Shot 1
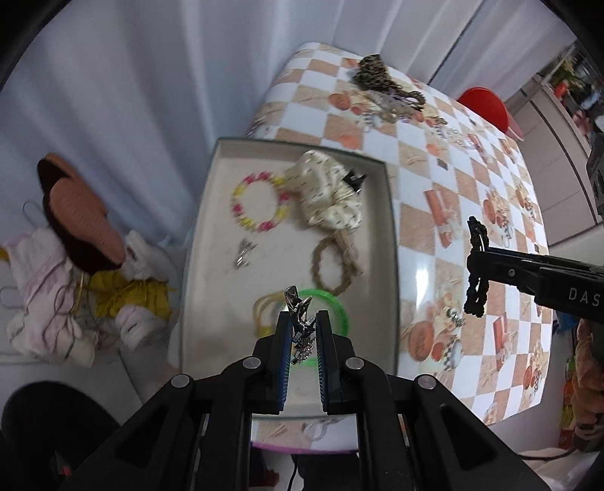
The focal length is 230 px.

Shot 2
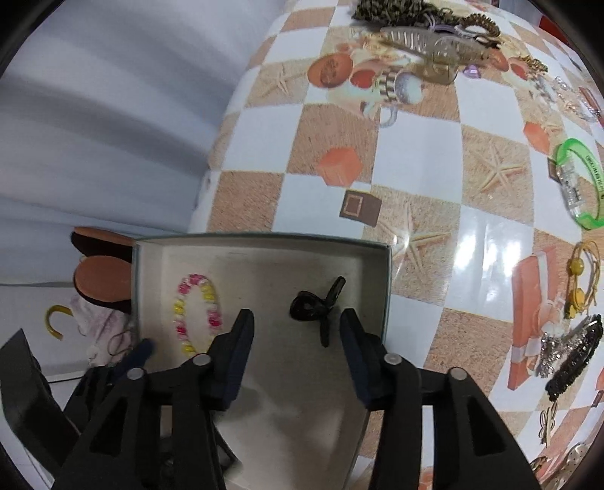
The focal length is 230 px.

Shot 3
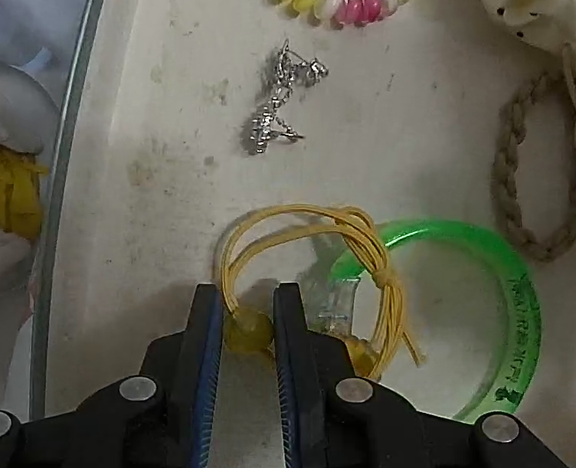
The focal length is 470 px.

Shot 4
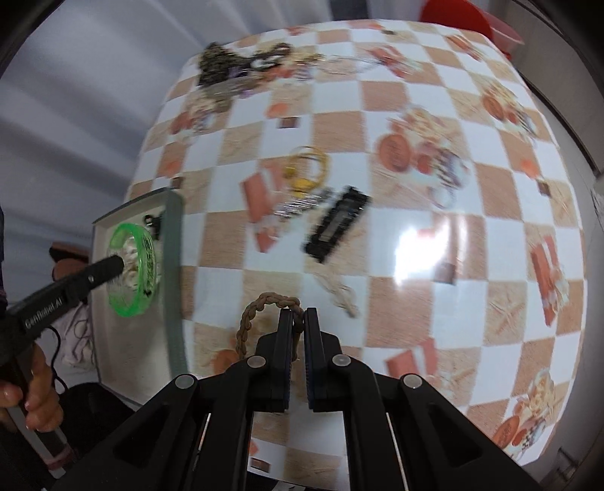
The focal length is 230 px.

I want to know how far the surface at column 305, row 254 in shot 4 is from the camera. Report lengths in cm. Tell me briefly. Around 22.8 centimetres.
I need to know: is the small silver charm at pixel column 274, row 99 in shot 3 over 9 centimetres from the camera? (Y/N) Y
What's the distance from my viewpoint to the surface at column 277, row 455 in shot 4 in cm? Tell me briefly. Around 19.7 centimetres.
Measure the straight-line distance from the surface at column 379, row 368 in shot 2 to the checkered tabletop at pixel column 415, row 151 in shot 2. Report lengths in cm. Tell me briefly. Roughly 13.6 centimetres.
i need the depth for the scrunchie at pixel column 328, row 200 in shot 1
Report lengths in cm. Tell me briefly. Maybe 22.4 centimetres.
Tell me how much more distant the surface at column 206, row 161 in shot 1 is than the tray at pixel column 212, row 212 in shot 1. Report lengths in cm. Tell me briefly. The surface at column 206, row 161 in shot 1 is 28.5 centimetres farther back.
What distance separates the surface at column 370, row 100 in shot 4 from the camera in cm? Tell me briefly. 23.6 centimetres from the camera.
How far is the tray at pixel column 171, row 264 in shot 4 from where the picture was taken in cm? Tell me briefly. Its depth is about 25.4 centimetres.
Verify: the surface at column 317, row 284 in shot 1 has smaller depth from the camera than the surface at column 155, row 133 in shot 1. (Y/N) Y
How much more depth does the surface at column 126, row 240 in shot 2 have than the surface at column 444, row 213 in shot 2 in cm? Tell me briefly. Just about 31.8 centimetres.
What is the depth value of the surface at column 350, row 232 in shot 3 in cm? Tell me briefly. Close to 13.1 centimetres.
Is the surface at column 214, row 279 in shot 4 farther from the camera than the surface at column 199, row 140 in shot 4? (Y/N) N
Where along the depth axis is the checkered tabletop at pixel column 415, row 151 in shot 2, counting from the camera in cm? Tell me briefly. The checkered tabletop at pixel column 415, row 151 in shot 2 sits about 13.1 centimetres away.
